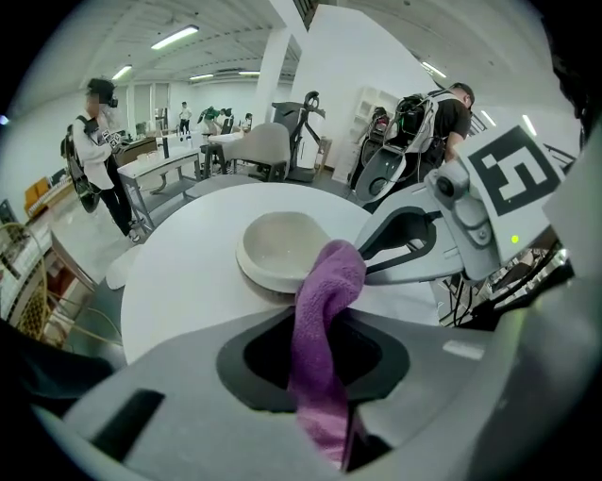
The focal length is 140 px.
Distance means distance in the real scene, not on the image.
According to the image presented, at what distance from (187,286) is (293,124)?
1.91 metres

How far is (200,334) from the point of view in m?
0.12

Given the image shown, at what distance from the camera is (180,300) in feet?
0.45

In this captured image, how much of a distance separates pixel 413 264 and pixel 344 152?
270.6cm

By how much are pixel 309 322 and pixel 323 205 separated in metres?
0.31

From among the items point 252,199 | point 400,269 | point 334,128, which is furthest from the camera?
point 334,128

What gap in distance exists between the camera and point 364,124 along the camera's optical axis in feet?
6.37

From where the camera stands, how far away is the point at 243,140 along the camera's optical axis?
2.593ft

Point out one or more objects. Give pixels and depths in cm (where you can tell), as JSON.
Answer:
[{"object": "cloth", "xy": [324, 309], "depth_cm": 7.9}, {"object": "mug", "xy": [283, 249]}]

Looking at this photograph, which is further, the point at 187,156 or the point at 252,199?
the point at 187,156

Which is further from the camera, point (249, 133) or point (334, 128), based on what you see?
point (334, 128)

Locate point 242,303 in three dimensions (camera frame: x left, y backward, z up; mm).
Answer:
(71, -156, -75)

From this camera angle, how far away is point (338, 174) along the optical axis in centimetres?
245.1

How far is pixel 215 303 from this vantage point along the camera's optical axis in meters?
0.15

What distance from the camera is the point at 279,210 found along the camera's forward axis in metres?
0.30

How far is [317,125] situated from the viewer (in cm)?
151.5

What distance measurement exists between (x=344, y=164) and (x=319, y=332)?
275.9 centimetres

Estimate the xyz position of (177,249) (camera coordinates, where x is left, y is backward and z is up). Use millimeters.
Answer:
(189, -180, -15)
